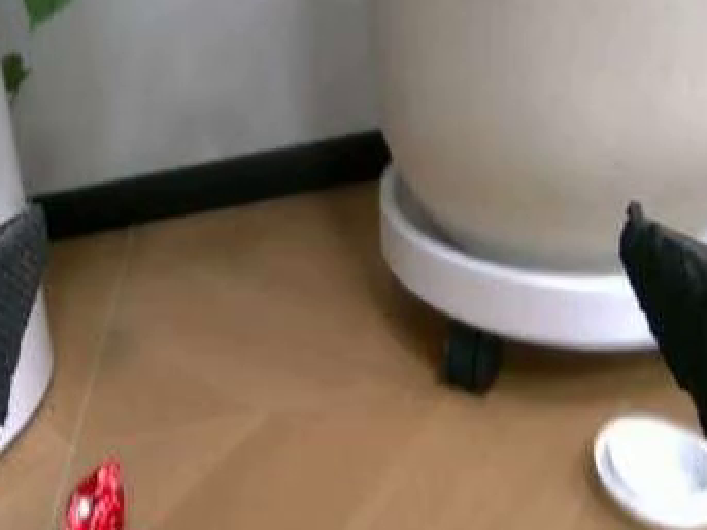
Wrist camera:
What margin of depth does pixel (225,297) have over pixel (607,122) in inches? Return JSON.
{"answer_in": 11.4}
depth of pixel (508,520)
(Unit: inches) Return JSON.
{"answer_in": 22.2}
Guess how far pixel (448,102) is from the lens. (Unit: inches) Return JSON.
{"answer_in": 24.0}
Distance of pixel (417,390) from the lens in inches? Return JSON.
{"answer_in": 27.0}
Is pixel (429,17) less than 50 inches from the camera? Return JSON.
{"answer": true}
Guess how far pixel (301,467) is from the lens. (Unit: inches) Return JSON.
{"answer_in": 24.2}
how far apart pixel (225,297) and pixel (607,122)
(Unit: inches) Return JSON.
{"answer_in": 18.8}
